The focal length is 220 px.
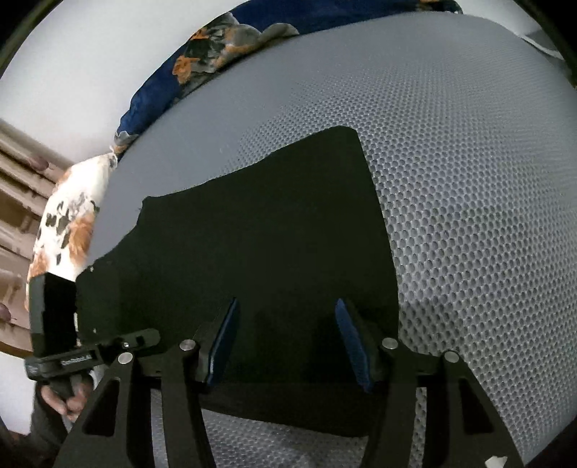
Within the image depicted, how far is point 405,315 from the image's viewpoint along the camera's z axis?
0.364ft

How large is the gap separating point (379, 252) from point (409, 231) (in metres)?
0.02

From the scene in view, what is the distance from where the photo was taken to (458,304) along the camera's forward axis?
9.7 centimetres

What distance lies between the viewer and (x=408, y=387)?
5.1cm

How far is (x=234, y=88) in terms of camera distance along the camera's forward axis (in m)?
0.30

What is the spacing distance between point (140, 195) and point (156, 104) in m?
0.30

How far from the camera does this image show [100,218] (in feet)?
1.53

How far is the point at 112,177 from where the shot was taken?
53.0 cm

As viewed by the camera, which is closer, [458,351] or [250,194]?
[458,351]

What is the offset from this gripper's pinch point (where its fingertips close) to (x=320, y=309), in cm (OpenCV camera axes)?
(1.9, 0.3, 0.1)

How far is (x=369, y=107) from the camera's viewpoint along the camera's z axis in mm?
165

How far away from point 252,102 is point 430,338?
314 millimetres

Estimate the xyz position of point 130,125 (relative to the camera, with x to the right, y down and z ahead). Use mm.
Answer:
(-453, -344, 454)

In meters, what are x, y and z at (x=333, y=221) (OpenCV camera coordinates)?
(0.031, -0.016, 0.145)

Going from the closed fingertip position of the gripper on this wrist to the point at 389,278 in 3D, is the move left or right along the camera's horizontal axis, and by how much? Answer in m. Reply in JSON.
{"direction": "right", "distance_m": 0.059}

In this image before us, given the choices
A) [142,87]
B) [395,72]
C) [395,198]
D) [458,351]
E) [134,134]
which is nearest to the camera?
[458,351]

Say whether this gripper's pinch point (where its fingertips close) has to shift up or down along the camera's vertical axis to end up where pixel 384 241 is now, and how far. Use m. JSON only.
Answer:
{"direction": "up", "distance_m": 0.038}

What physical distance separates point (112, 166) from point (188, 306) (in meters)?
0.71

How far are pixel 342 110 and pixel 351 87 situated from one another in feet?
0.13

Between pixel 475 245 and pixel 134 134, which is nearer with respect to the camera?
pixel 475 245

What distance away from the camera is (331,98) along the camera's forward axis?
18.8 cm

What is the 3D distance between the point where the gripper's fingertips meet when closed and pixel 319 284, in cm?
2.3

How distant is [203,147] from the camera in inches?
10.48

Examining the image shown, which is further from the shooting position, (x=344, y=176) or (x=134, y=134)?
(x=134, y=134)

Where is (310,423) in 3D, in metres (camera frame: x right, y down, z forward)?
(0.014, 0.111, 0.104)

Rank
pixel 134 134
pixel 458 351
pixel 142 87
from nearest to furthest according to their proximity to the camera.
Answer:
pixel 458 351 < pixel 142 87 < pixel 134 134

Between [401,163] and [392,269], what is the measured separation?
0.08 m
